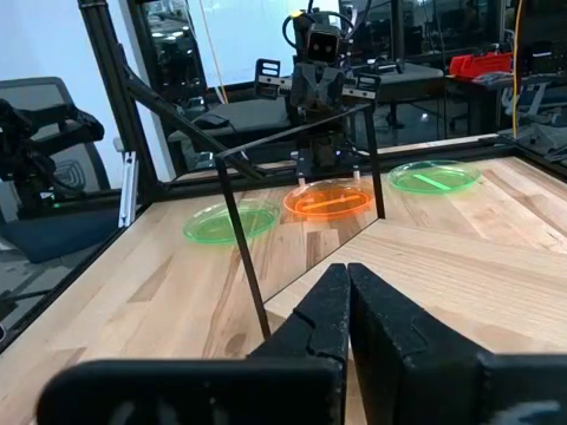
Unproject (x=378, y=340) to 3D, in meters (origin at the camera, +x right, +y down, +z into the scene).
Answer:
(0.018, 0.025, 0.072)

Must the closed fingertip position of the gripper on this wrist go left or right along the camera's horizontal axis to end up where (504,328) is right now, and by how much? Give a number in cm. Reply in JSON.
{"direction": "right", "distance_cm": 13.8}

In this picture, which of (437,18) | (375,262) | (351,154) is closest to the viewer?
(375,262)

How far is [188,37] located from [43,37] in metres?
1.046

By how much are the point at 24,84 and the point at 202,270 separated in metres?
1.765

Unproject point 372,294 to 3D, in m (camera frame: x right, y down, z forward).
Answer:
(0.019, 0.018, 0.082)

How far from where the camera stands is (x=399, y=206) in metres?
0.586

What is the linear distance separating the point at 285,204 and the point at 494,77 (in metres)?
2.272

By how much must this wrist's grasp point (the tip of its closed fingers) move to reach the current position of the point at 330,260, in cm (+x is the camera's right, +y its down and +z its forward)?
(2.9, 3.0, 28.3)

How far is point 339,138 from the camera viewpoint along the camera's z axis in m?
0.758

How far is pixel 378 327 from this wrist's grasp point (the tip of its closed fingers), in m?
0.037

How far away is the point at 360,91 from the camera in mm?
572

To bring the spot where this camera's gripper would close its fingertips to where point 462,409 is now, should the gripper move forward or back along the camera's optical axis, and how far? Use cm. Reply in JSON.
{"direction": "back", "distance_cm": 6.8}

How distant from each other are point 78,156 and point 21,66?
115.0 cm

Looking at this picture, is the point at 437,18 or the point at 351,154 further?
the point at 437,18

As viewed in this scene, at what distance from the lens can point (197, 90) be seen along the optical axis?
339.3cm

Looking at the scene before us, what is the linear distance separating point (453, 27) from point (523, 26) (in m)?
1.171

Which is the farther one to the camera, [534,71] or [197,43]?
[197,43]

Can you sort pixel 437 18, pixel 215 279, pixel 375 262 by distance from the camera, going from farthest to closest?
pixel 437 18 > pixel 215 279 > pixel 375 262

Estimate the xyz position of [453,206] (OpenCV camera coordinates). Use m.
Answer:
(0.254, -0.010, 0.555)

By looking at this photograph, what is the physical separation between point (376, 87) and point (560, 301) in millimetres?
395

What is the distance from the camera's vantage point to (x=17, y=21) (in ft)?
8.221

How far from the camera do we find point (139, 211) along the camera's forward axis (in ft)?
2.478

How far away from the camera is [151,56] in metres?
3.378

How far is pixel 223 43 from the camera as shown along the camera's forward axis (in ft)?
10.440

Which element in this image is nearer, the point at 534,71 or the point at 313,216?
the point at 313,216

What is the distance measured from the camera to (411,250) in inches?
15.03
